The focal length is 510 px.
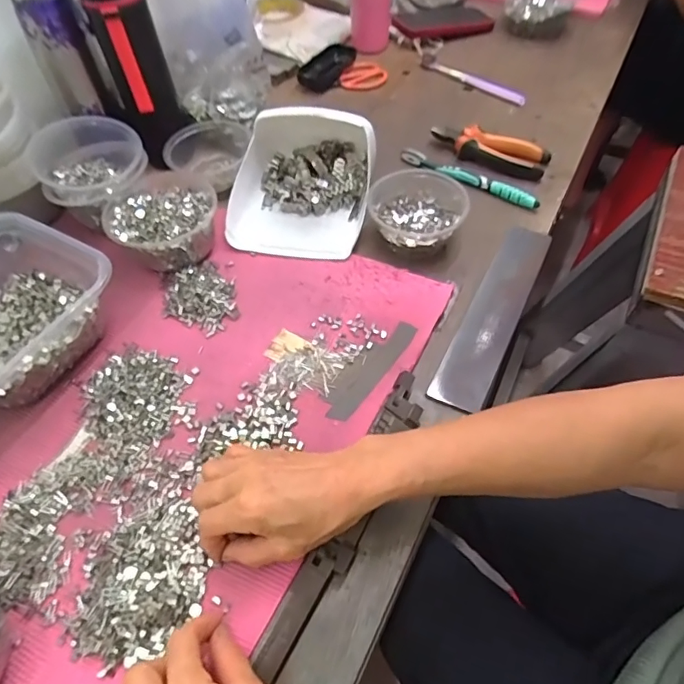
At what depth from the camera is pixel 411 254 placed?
55.3 cm

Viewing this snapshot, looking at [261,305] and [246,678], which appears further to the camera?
[261,305]

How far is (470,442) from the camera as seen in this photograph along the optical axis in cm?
35.4

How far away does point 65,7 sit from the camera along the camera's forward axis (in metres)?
0.555

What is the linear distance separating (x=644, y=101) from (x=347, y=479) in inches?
49.99

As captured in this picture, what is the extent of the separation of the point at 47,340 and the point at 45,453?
0.333ft

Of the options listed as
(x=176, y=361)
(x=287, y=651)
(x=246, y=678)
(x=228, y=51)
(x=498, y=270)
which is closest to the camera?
(x=246, y=678)

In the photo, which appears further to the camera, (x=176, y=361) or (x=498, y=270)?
(x=498, y=270)

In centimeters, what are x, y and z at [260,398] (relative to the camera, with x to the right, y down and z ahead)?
(-7.3, 5.1, 45.4)

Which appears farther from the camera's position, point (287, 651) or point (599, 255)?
point (599, 255)

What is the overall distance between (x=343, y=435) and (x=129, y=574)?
0.624ft

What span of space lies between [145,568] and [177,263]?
0.296 meters

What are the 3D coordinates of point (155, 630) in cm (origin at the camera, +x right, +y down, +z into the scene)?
(-12.7, 19.7, 34.6)

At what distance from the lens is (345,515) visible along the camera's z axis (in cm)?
33.6

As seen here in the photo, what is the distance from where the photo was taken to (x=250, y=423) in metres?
0.437

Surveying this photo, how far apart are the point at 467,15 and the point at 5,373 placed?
3.083ft

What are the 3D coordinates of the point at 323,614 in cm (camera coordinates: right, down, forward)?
(-1.4, 19.6, 36.7)

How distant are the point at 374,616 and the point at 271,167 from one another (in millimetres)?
509

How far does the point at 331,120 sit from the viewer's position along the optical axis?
22.58 inches

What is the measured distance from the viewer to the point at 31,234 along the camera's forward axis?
1.615 feet

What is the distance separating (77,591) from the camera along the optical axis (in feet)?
1.214

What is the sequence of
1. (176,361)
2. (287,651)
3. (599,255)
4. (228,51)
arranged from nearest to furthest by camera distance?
(287,651), (176,361), (228,51), (599,255)

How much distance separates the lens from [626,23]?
2.927ft
